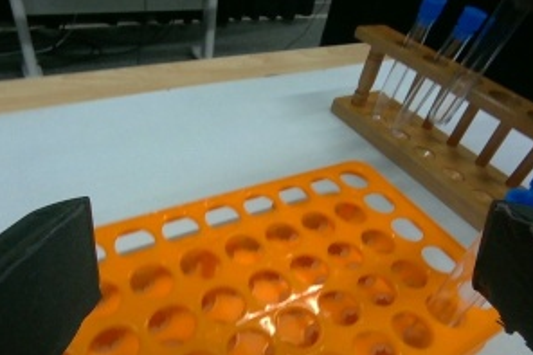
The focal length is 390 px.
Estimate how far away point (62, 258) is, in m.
0.07
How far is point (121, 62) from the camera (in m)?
1.75
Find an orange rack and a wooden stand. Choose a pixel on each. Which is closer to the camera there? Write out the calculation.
Orange rack: at (260, 316), depth ~ 16.0 cm
Wooden stand: at (456, 173), depth ~ 32.2 cm
Compare the depths: 16.0 < 32.2
Closer to the camera: orange rack
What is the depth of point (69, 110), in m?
0.34
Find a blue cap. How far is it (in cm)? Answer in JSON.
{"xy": [434, 0], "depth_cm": 29.0}
